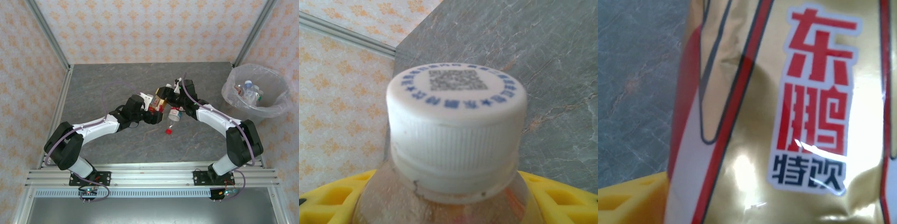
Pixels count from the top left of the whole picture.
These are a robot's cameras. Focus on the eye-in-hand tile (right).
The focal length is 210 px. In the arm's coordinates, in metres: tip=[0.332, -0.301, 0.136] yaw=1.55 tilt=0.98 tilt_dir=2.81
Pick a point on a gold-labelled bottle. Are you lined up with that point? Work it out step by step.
Gold-labelled bottle: at (801, 108)
Where the gripper would land if it went straight down: (769, 181)
Gap right in the picture ≈ -0.010 m (as if seen from straight overhead; perspective puts the point's pixel right of the landing spot)
Gap up in the picture ≈ 0.015 m
Picture right, in the arm's axes = (cos(yaw), sin(yaw)) = (cos(1.55), sin(1.55)) = (0.021, 1.000)
Picture up, in the arm's axes = (-sin(yaw), cos(yaw)) = (-1.000, 0.021)
Move = gap right × picture right + gap up × picture up = -0.010 × (0.021, 1.000) + 0.015 × (-1.000, 0.021) = (-0.015, -0.010) m
Target = tip + move = (0.332, -0.301) + (-0.015, -0.010) = (0.317, -0.311) m
Length of the move = √((-0.015)² + (-0.010)²) = 0.018 m
Lined up (within 0.02 m)? 0.018 < 0.02, so yes
